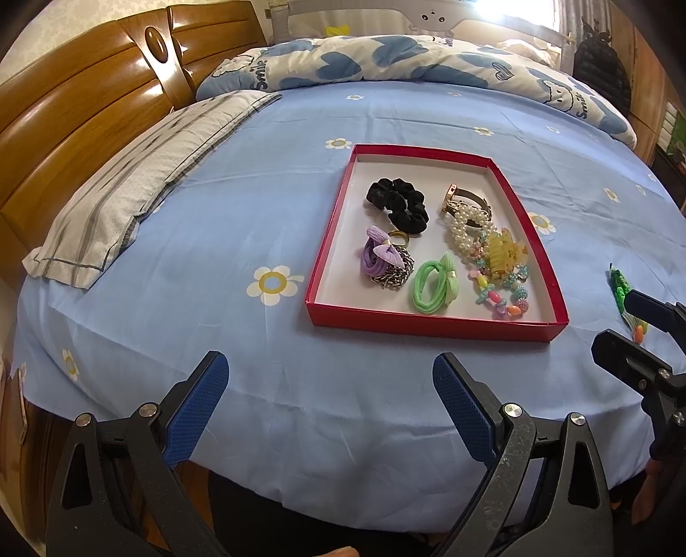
**Question:** What depth would a depth sensor at the camera report for the striped pillow near (142, 184)?
a) 0.35 m b) 0.75 m c) 1.60 m d) 3.41 m
**Answer:** a)

**Question:** What depth would a depth sensor at the camera report for the black scrunchie near (399, 204)?
a) 0.51 m b) 0.36 m c) 0.25 m
**Answer:** c)

**Question:** What depth would a depth sensor at the camera report for the red tray near (330, 253)?
a) 0.24 m b) 0.44 m
**Answer:** a)

**Question:** What depth would a depth sensor at the camera report for point (180, 441)?
a) 0.04 m b) 0.01 m c) 0.06 m d) 0.02 m
**Answer:** c)

**Question:** What depth would a depth sensor at the camera report for point (197, 315)?
a) 0.10 m b) 0.22 m c) 0.15 m
**Answer:** b)

